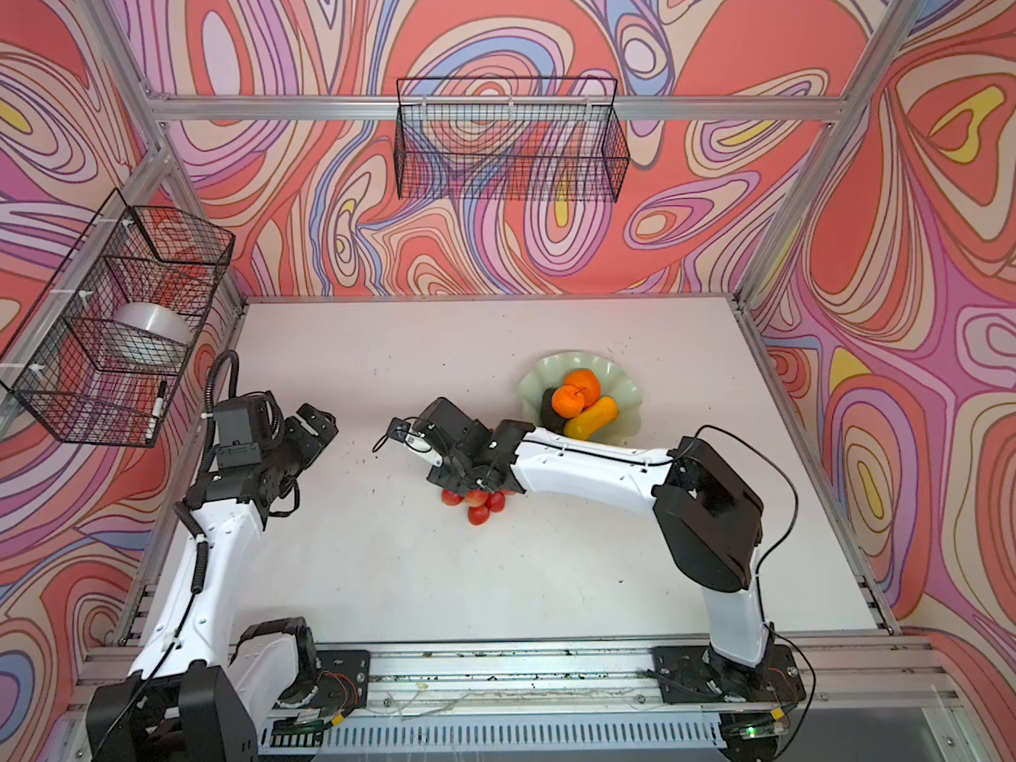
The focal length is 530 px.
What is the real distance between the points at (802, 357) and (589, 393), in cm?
46.1
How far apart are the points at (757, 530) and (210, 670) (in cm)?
50.3
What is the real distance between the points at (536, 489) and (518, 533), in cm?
30.8
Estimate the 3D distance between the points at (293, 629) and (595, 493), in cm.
40.8
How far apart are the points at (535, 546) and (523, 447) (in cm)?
33.1
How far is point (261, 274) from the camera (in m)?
1.224
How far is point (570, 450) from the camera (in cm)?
58.9
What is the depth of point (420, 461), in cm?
78.7
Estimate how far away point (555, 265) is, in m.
1.225
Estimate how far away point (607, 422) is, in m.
0.997
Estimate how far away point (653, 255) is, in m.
1.205
